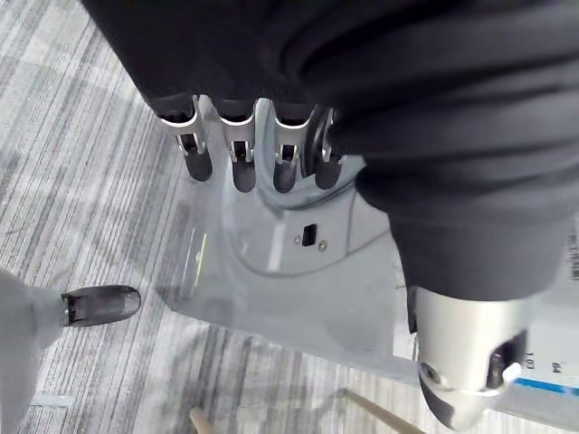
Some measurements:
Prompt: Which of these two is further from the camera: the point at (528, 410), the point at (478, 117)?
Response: The point at (528, 410).

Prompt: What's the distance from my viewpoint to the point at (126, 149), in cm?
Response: 56.3 cm.

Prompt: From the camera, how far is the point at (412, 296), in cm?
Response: 8.6 cm.

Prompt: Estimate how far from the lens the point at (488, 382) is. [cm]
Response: 8.6 cm.

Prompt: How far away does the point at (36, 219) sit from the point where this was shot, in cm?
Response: 47.8 cm.

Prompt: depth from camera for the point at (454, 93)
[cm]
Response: 4.4 cm.

